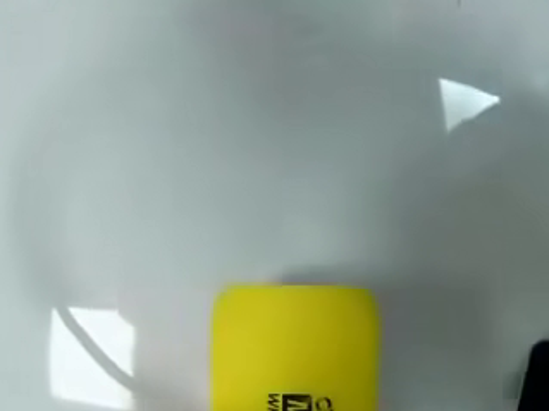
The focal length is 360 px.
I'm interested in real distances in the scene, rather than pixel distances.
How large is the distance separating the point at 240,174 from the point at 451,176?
104 mm

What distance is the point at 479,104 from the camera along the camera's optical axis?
183 mm

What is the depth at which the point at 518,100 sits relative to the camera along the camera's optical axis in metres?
0.188

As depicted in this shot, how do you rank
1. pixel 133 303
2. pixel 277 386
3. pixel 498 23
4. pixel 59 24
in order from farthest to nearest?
pixel 498 23 > pixel 59 24 > pixel 133 303 > pixel 277 386

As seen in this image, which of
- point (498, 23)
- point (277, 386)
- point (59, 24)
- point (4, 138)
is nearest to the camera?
point (277, 386)

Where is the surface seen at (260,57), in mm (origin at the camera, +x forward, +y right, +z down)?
(181, -8, -79)

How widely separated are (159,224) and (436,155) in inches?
5.40

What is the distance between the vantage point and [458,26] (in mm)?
201

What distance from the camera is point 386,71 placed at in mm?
184

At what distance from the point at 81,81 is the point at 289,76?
0.114m

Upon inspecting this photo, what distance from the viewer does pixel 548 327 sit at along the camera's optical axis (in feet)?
0.488

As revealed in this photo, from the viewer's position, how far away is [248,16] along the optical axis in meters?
0.190

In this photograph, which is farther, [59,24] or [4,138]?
[59,24]

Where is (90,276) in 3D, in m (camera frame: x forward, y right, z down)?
(0.146, -0.083, 0.029)

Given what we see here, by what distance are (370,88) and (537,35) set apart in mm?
181

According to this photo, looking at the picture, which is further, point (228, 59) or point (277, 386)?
point (228, 59)

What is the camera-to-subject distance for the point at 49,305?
0.464 ft

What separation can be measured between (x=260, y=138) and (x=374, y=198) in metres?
0.059

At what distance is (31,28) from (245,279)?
0.744ft

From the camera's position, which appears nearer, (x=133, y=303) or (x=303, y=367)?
(x=303, y=367)

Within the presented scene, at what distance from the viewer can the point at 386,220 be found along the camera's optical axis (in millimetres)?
159

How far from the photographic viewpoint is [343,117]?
173 mm

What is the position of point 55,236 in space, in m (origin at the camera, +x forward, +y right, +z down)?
(0.151, -0.104, 0.010)
